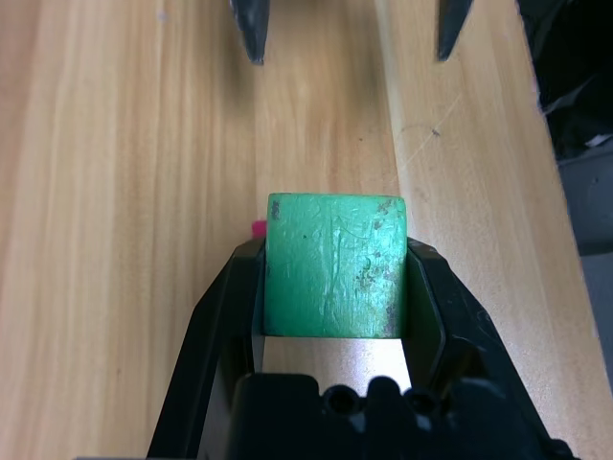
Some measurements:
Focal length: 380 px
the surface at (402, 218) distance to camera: 4.2 inches
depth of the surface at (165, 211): 8.6 inches
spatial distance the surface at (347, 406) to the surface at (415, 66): 9.0 inches
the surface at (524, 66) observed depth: 9.4 inches
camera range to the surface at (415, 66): 9.4 inches
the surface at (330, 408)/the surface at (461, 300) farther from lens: the surface at (461, 300)
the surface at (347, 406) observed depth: 2.5 inches
